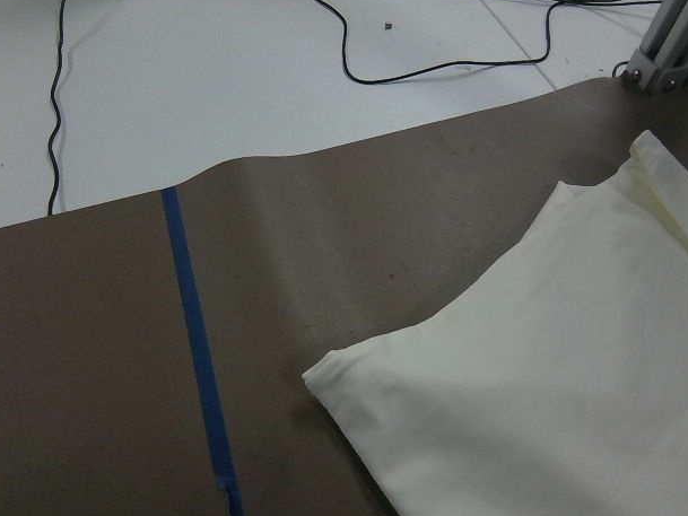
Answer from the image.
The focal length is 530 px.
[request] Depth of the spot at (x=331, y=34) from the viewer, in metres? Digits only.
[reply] 0.633
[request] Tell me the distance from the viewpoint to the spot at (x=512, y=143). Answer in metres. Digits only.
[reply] 0.385
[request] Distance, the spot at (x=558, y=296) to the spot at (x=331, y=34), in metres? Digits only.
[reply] 0.456
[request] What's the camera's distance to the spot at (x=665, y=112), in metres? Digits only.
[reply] 0.401
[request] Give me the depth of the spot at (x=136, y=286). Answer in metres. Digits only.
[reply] 0.321
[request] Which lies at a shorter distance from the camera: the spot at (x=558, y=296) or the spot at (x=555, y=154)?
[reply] spot at (x=558, y=296)
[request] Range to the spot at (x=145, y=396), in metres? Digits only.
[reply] 0.283
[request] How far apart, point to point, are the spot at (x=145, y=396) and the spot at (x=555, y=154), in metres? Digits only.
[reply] 0.315
